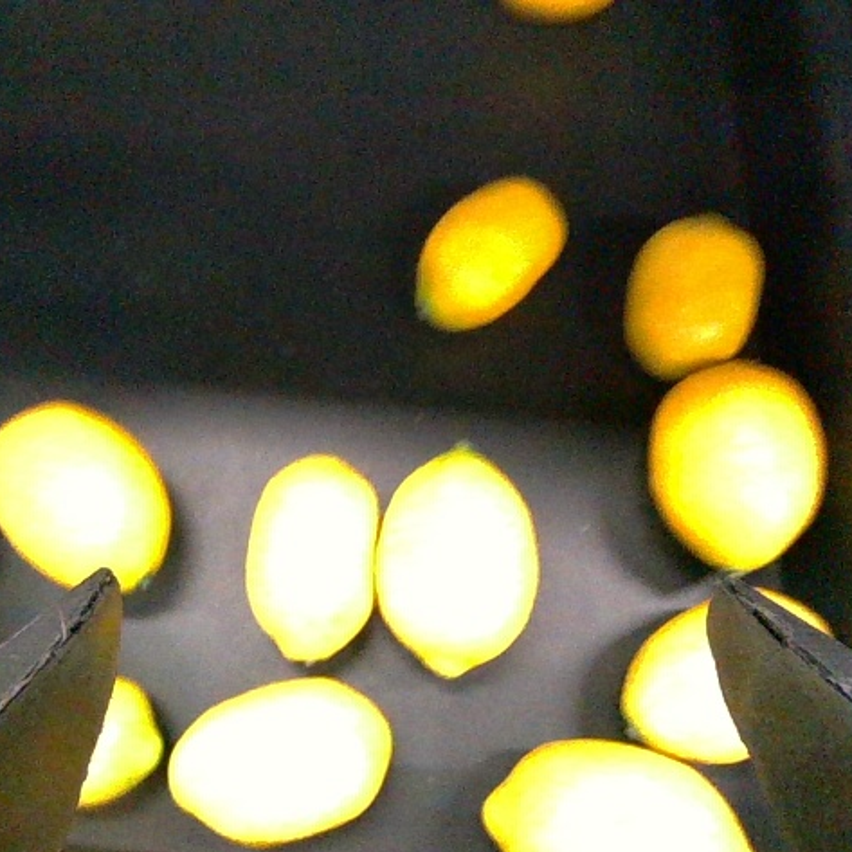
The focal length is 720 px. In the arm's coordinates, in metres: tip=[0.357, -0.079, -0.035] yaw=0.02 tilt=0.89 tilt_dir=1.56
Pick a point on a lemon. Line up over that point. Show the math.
Lemon: at (280, 764)
Going straight down, the gripper lands at: (348, 677)
Error right in the image ≈ -0.024 m
Error up in the image ≈ -0.031 m
Image right, in the arm's axes = (cos(yaw), sin(yaw)) = (cos(0.02), sin(0.02)) = (1.000, 0.020)
Image up, in the arm's axes = (-sin(yaw), cos(yaw)) = (-0.020, 1.000)
Move = error right * image right + error up * image up = -0.024 * (1.000, 0.020) + (-0.031) * (-0.020, 1.000) = (-0.023, -0.031) m
Goal = tip + move = (0.357, -0.079) + (-0.023, -0.031) = (0.334, -0.110) m
Distance to move = sqrt((-0.023)^2 + (-0.031)^2) = 0.039 m
Lined up before the move (within 0.02 m)? 0.039 >= 0.02, so no
